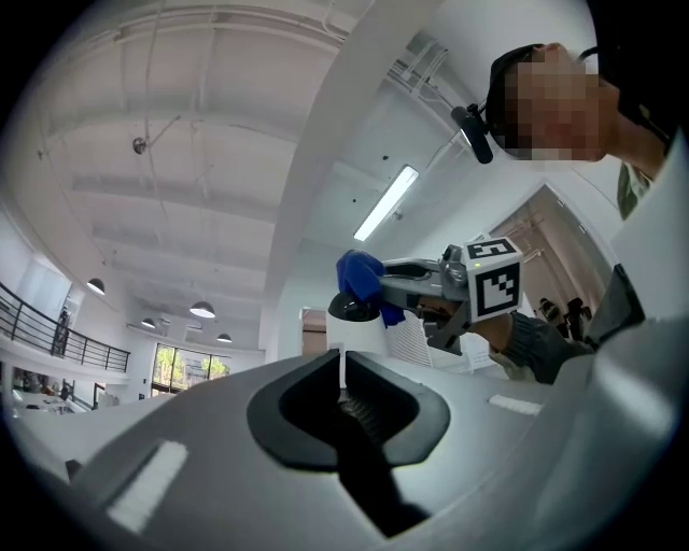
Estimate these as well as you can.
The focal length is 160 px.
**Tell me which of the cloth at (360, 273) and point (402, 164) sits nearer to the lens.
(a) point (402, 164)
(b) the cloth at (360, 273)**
b

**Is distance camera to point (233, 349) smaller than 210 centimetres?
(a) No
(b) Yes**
a

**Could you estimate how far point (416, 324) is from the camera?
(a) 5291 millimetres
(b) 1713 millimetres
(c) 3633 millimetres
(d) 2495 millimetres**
d

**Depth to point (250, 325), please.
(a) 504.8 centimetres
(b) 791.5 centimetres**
a

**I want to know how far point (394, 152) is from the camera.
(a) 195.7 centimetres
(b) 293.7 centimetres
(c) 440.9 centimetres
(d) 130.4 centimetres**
a

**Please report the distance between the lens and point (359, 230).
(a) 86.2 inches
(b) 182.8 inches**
a

